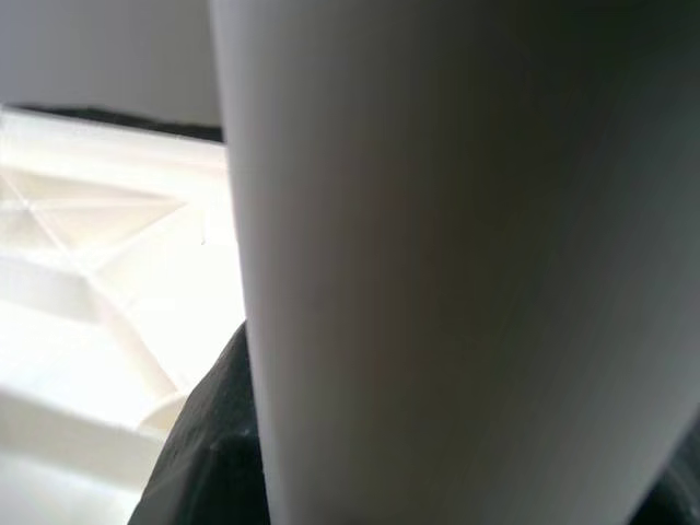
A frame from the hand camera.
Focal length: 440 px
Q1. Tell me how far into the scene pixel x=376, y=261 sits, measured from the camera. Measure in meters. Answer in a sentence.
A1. Looking through the camera, pixel x=376, y=261 is about 0.052 meters away.

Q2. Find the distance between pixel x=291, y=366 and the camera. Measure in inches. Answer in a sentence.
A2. The camera sees pixel x=291, y=366 at a depth of 2.5 inches.

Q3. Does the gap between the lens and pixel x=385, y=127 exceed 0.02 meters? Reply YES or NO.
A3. YES

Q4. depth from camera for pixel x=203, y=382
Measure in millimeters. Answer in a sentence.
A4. The estimated depth of pixel x=203, y=382 from the camera is 73 millimeters.

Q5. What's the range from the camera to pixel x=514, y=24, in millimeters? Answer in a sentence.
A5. Pixel x=514, y=24 has a depth from the camera of 41 millimeters.

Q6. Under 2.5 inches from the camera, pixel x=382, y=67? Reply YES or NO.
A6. YES

